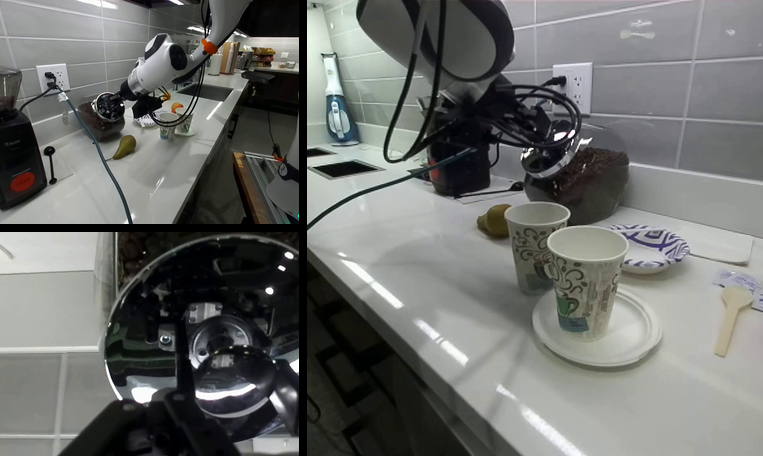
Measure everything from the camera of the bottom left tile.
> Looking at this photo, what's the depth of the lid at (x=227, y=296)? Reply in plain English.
The camera sees the lid at (x=227, y=296) at a depth of 16.8 cm.
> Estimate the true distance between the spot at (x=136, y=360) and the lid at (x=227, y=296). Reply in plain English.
The actual distance between the spot at (x=136, y=360) and the lid at (x=227, y=296) is close to 6.0 cm.
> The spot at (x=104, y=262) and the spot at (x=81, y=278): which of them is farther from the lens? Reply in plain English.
Seen from the camera, of the spot at (x=104, y=262) and the spot at (x=81, y=278) the further one is the spot at (x=81, y=278).
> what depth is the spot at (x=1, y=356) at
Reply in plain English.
The photo places the spot at (x=1, y=356) at a depth of 42.5 cm.
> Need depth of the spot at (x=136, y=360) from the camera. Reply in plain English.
Measured from the camera, the spot at (x=136, y=360) is 18.4 cm away.
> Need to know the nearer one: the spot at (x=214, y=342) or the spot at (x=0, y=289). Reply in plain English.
Comparing the spot at (x=214, y=342) and the spot at (x=0, y=289), the smaller distance from the camera belongs to the spot at (x=214, y=342).
